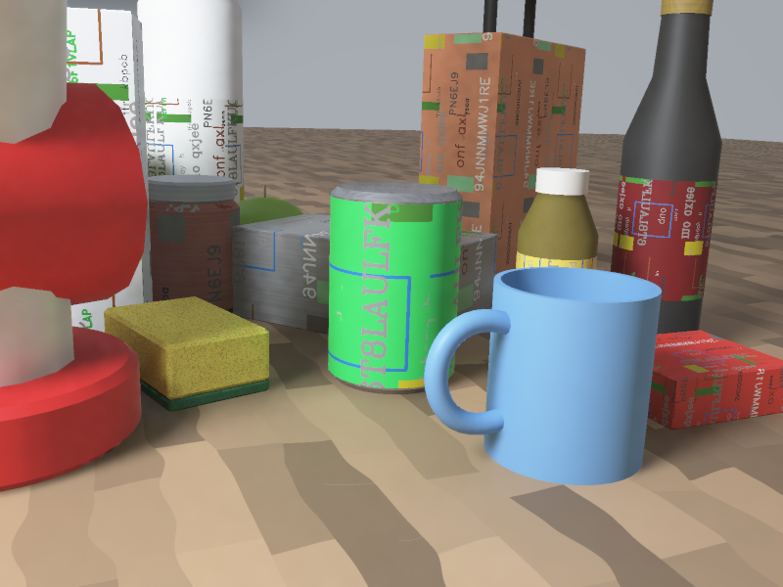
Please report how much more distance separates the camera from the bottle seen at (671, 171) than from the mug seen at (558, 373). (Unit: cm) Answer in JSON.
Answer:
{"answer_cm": 15.6}
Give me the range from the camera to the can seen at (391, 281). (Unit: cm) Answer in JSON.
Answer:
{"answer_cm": 41.7}
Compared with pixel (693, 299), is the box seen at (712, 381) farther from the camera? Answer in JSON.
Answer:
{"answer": false}
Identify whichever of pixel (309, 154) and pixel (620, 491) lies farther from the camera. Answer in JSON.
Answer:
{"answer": "pixel (309, 154)"}
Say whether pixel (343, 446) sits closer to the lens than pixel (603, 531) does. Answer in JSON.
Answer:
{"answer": false}
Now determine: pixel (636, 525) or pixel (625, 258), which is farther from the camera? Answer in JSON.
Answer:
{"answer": "pixel (625, 258)"}
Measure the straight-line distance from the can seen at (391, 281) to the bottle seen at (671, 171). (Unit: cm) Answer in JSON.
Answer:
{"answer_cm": 19.5}
